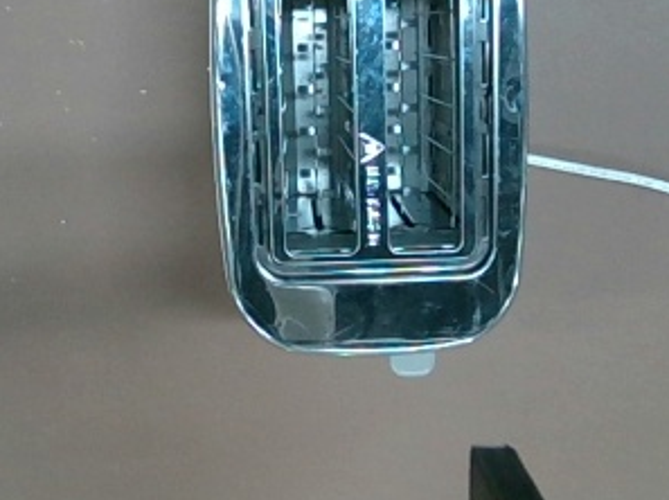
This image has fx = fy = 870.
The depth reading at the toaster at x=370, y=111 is 42.5cm.
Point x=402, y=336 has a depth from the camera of 45.0cm.
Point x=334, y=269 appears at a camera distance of 44.2cm.
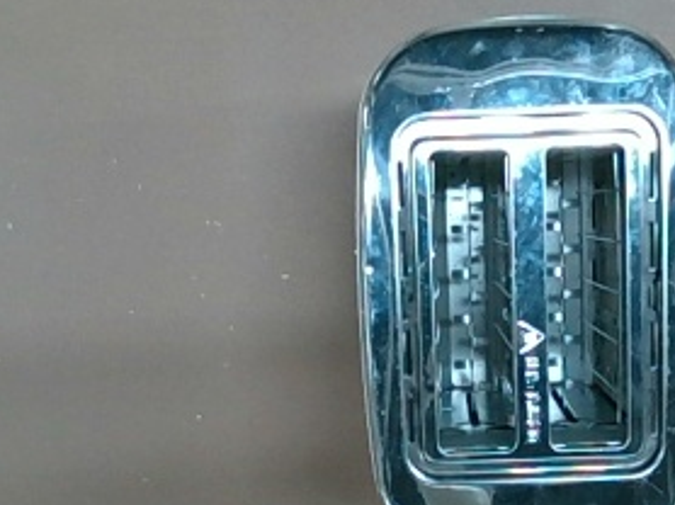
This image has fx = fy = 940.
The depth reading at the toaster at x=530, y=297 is 42.1cm.
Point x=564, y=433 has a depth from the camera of 43.2cm.
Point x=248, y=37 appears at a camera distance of 61.0cm.
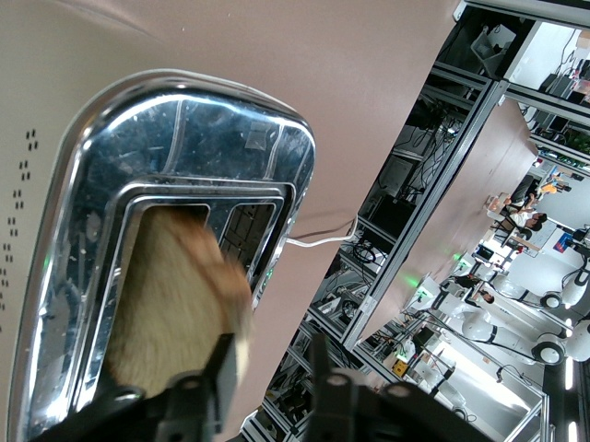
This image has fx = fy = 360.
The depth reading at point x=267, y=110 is 17.3cm.
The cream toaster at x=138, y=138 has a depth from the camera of 12.9cm.
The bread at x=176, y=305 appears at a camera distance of 16.6cm.
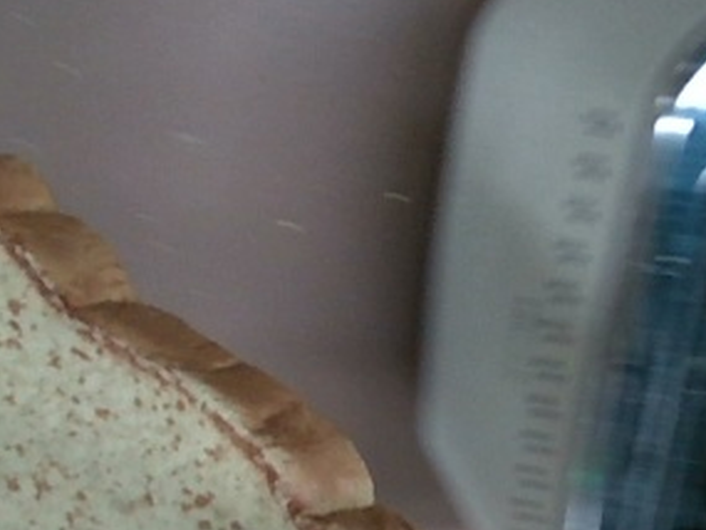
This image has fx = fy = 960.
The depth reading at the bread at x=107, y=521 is 16.9cm.
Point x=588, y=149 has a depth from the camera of 28.2cm.
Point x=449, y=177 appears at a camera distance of 41.7cm.
